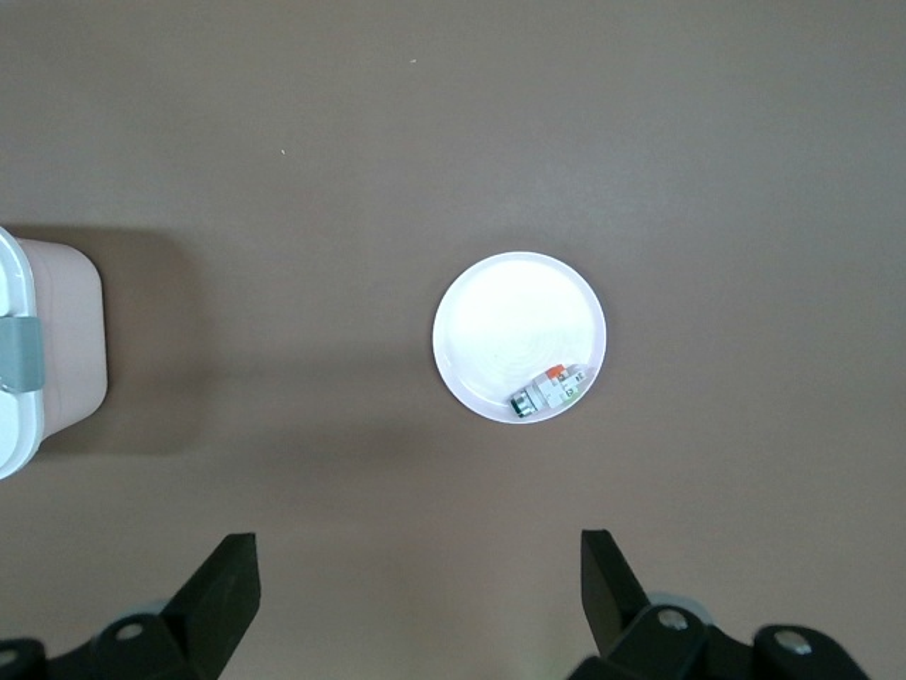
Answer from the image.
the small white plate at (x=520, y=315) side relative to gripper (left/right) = Right
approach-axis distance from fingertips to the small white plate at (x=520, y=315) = 0.44 metres
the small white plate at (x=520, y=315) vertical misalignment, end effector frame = Up by 0.04 metres
